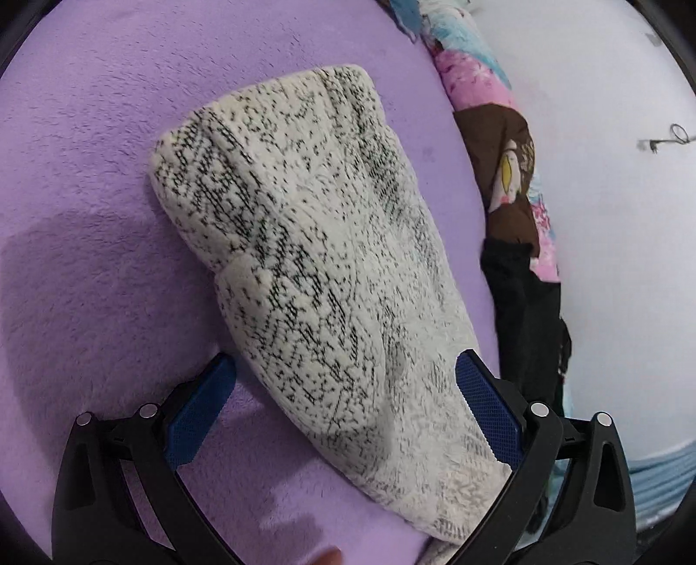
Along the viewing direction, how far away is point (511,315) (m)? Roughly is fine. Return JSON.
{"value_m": 0.46}
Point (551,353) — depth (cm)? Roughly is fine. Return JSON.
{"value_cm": 54}
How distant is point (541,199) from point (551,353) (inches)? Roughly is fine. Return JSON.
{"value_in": 23}
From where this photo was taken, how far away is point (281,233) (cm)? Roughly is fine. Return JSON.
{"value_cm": 9}
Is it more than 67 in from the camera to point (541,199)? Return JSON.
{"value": false}
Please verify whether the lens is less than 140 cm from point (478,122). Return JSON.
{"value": true}
